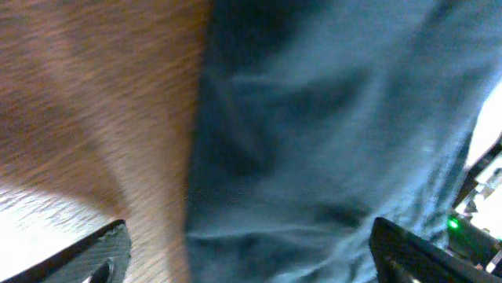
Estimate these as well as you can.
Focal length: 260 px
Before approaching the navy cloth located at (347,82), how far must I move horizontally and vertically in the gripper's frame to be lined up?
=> Right: 4.5 cm, up: 4.5 cm.
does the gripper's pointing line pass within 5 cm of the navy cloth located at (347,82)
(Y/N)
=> N.
